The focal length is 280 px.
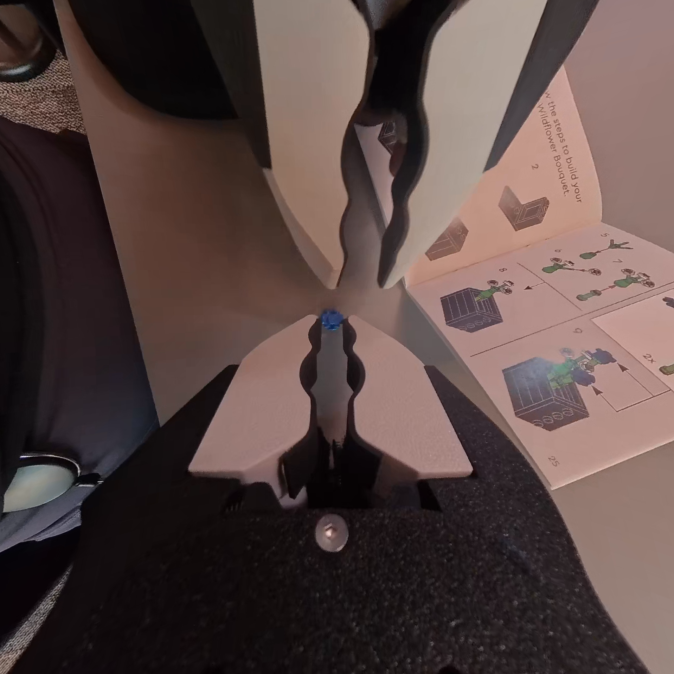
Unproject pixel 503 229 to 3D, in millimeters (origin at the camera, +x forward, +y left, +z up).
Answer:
(152, -89, 59)

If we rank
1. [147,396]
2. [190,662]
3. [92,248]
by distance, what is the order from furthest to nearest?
1. [147,396]
2. [92,248]
3. [190,662]

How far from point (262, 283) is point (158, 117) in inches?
3.52

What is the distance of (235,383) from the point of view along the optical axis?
0.09 m

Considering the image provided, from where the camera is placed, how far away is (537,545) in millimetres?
52

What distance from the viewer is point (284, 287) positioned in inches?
5.76

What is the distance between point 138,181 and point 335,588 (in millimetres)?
173

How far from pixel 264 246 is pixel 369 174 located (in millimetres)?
65

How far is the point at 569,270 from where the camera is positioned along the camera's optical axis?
138mm

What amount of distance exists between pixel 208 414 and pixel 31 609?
0.41 meters

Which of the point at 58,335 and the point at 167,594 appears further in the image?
the point at 58,335

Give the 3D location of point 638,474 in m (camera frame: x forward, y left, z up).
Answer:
(0.179, -0.190, -0.086)

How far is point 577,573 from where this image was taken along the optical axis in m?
0.05

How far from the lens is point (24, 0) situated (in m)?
0.17

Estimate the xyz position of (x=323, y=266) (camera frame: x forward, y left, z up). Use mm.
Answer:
(112, 6, 28)

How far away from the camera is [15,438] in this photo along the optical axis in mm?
130

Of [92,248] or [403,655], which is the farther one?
[92,248]

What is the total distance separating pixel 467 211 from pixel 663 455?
19.9 cm

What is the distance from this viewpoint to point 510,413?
10.2cm

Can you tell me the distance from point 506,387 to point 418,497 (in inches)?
2.76

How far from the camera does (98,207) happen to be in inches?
6.31

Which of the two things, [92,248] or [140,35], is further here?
[92,248]

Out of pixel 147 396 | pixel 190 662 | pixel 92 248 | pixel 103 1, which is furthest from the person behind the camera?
pixel 147 396
